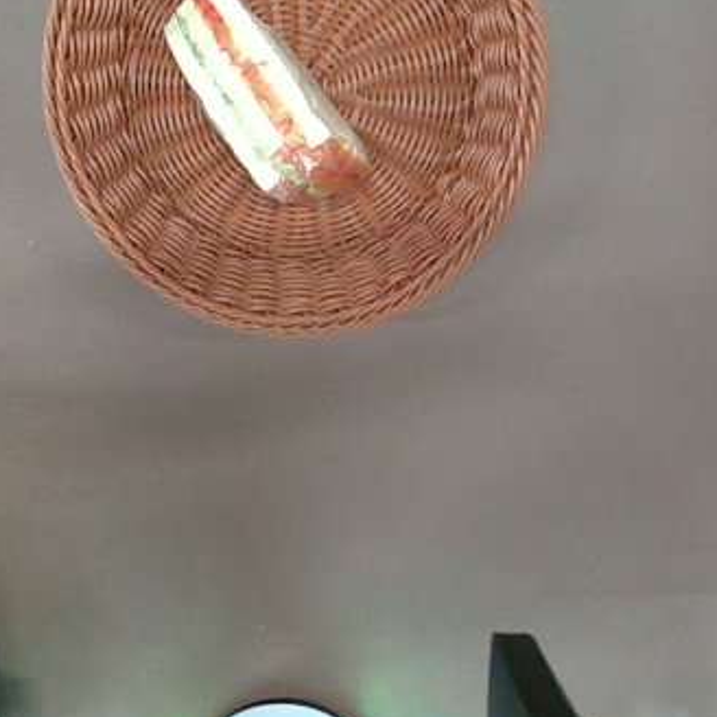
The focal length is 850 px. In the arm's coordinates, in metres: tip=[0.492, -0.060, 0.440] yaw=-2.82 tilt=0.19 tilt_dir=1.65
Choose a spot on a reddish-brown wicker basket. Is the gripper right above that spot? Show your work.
Reddish-brown wicker basket: at (455, 167)
Where the gripper would land: (316, 230)
Error right in the picture ≈ 0.089 m
Error up in the picture ≈ 0.042 m
Picture right, in the arm's axes = (cos(yaw), sin(yaw)) = (cos(-2.82), sin(-2.82)) = (-0.949, -0.316)
Picture up, in the arm's axes = (-sin(yaw), cos(yaw)) = (0.316, -0.949)
Move = error right × picture right + error up × picture up = 0.089 × (-0.949, -0.316) + 0.042 × (0.316, -0.949) = (-0.071, -0.068) m
New position = tip + move = (0.492, -0.060) + (-0.071, -0.068) = (0.421, -0.128) m
Length of the move = √((-0.071)² + (-0.068)²) = 0.098 m
Lined up (within 0.02 m)? 0.098 ≥ 0.02, so no
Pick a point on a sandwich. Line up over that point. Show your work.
Sandwich: at (261, 90)
Where the gripper would land: (316, 230)
Error right in the picture ≈ -0.025 m
Error up in the picture ≈ 0.092 m
Picture right, in the arm's axes = (cos(yaw), sin(yaw)) = (cos(-2.82), sin(-2.82)) = (-0.949, -0.316)
Picture up, in the arm's axes = (-sin(yaw), cos(yaw)) = (0.316, -0.949)
Move = error right × picture right + error up × picture up = -0.025 × (-0.949, -0.316) + 0.092 × (0.316, -0.949) = (0.053, -0.079) m
New position = tip + move = (0.492, -0.060) + (0.053, -0.079) = (0.545, -0.139) m
Length of the move = √(0.053² + (-0.079)²) = 0.095 m
Already lined up (within 0.02 m)? 0.095 ≥ 0.02, so no
